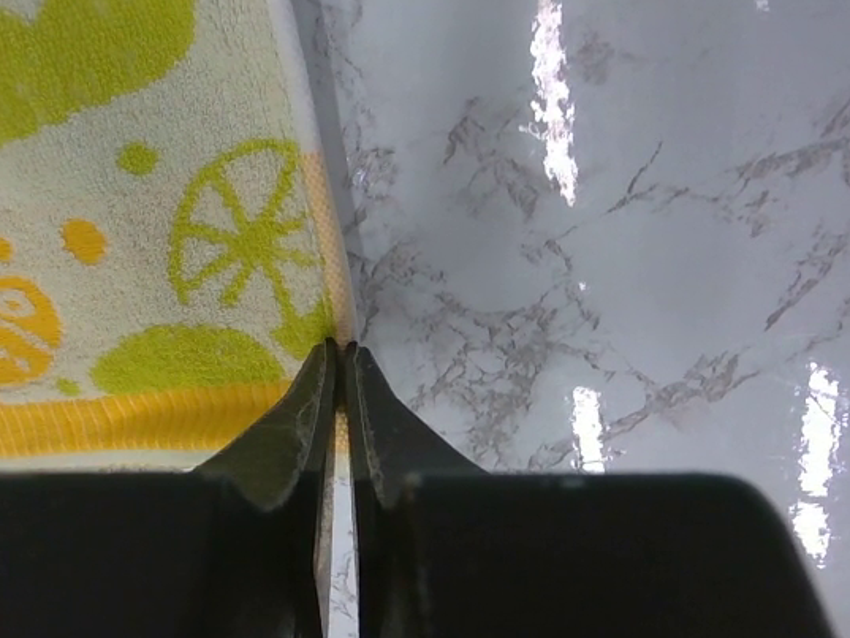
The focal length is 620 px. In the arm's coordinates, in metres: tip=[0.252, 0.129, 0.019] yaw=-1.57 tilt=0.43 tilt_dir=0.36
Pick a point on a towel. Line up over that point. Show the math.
Towel: at (95, 273)
Going straight down, the gripper lands at: (347, 336)
Error right in the picture ~ -0.063 m
Error up in the picture ~ 0.017 m
Picture right, in the arm's axes = (cos(yaw), sin(yaw)) = (cos(-1.57), sin(-1.57)) = (0.001, -1.000)
Picture up, in the arm's axes = (-sin(yaw), cos(yaw)) = (1.000, 0.001)
Move = error right * picture right + error up * picture up = -0.063 * (0.001, -1.000) + 0.017 * (1.000, 0.001) = (0.017, 0.063) m
Target = tip + move = (0.252, 0.129) + (0.017, 0.063) = (0.269, 0.192) m
Length of the move = sqrt(0.017**2 + 0.063**2) = 0.065 m
Lined up to begin with (within 0.02 m)? 0.065 >= 0.02, so no
